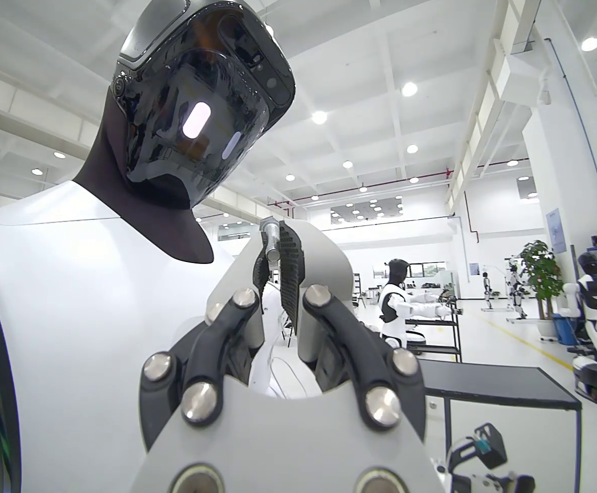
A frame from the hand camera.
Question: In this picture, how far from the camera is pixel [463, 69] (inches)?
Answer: 147 in

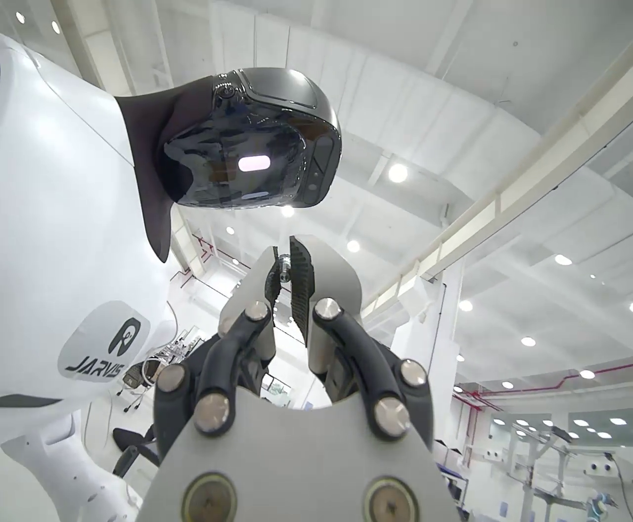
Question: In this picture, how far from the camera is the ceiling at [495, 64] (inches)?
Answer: 91 in

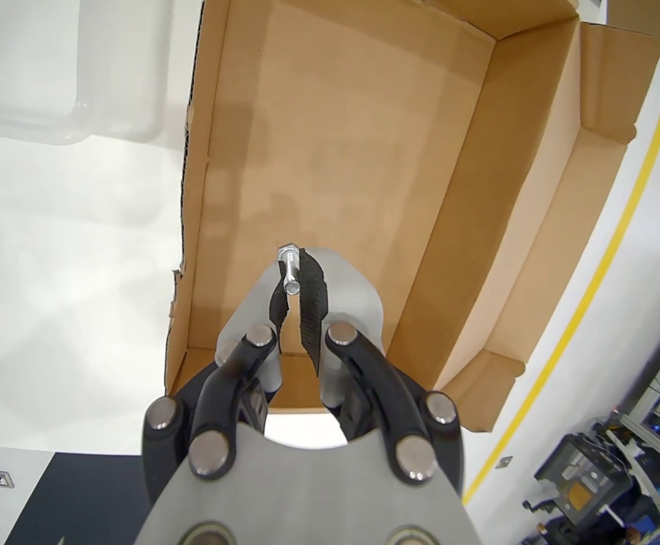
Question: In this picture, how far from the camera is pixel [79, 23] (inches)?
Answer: 6 in

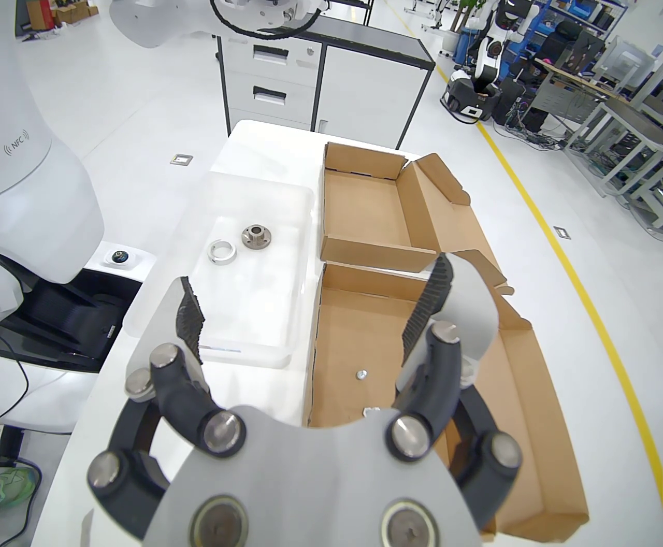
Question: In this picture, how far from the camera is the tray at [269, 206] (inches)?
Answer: 20 in

